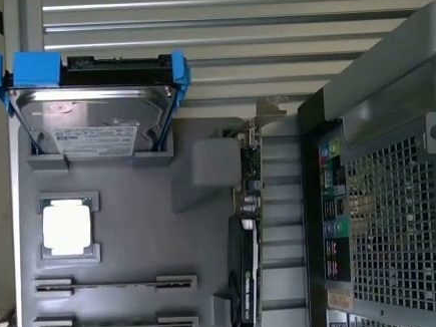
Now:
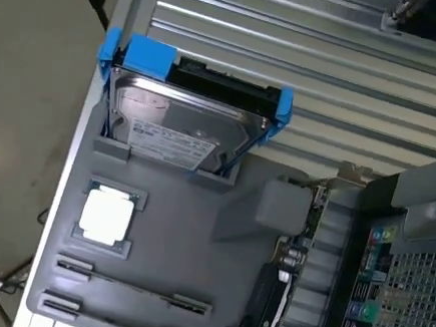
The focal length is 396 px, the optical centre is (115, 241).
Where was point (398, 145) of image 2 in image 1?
[315, 60]
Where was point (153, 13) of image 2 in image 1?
[43, 20]
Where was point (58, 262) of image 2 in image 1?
[37, 288]
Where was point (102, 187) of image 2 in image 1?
[53, 201]
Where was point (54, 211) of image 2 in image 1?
[17, 241]
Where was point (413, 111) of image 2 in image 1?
[317, 24]
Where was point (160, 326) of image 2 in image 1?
[155, 312]
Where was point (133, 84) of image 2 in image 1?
[33, 100]
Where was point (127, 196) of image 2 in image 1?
[80, 201]
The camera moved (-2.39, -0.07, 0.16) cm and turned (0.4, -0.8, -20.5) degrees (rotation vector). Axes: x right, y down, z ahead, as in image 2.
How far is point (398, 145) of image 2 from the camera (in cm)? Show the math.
Same point in image 1: (315, 60)
Lens distortion: small
With the camera's turn undone = (315, 60) rotated by (-0.4, 0.8, 20.5) degrees = (372, 145)
Parallax in x = 372 - 398 = -26 px
Pixels from centre = 372 - 115 = 257 px
Depth = (focal length × move right - pixels from centre × move ahead) / parallax = (396 × (-2.39) - 257 × 0.16) / (-26) = (-946.44 - 41.12) / (-26) = -987.56 / (-26) = 38.0 cm
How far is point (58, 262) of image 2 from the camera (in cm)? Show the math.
Same point in image 1: (37, 288)
Lens distortion: small
With the camera's turn undone = (37, 288) rotated by (-0.4, 0.8, 20.5) degrees = (31, 261)
Parallax in x = 31 - 58 = -27 px
Pixels from centre = 31 - 115 = -84 px
Depth = (focal length × move right - pixels from centre × move ahead) / parallax = (396 × (-2.39) - (-84) × 0.16) / (-27) = (-946.44 - (-13.44)) / (-27) = -933 / (-27) = 34.6 cm
